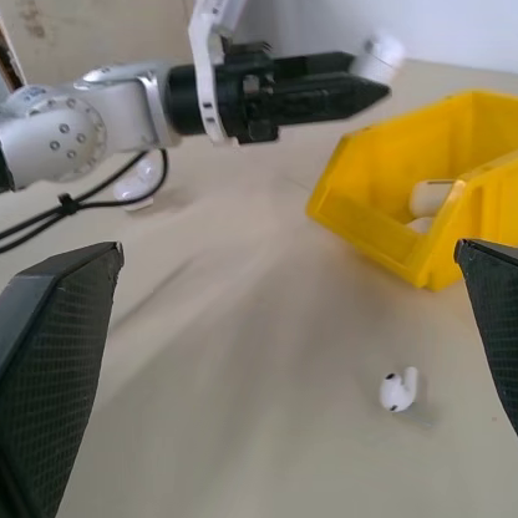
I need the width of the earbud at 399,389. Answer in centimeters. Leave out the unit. 1.7
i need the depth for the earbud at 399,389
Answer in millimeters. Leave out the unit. 238
